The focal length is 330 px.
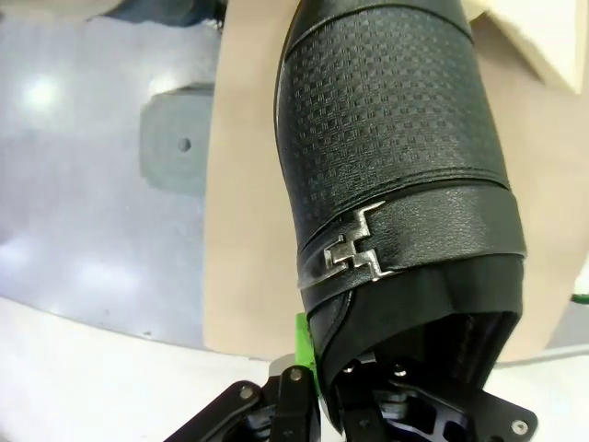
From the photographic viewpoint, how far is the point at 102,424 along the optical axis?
1.65 m

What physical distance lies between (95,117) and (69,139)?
0.17 m

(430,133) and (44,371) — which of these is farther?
(44,371)

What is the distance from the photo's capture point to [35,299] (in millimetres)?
1464

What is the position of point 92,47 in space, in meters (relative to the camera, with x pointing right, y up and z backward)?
(-0.851, 0.783, -1.007)

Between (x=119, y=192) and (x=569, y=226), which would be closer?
(x=569, y=226)

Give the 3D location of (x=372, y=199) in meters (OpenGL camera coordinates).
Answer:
(0.022, 0.012, -0.100)

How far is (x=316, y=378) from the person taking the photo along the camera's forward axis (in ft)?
0.36

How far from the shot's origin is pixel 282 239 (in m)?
0.39

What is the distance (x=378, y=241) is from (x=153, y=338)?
1.72 meters

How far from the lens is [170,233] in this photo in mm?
1318

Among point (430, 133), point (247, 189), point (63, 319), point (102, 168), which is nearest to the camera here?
point (430, 133)

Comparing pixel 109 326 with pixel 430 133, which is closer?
pixel 430 133

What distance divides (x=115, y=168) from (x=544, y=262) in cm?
142.3

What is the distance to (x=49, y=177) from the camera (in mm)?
1207

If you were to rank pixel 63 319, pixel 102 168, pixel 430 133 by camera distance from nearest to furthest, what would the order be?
pixel 430 133 < pixel 102 168 < pixel 63 319

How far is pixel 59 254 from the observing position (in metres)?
1.36

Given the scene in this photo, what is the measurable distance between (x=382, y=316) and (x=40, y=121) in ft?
5.43

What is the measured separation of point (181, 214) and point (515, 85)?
122.8 cm

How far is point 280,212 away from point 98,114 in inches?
47.06

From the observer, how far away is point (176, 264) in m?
1.38

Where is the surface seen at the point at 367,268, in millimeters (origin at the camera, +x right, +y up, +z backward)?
(20, -8, -96)

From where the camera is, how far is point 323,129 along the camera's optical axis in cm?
11.0
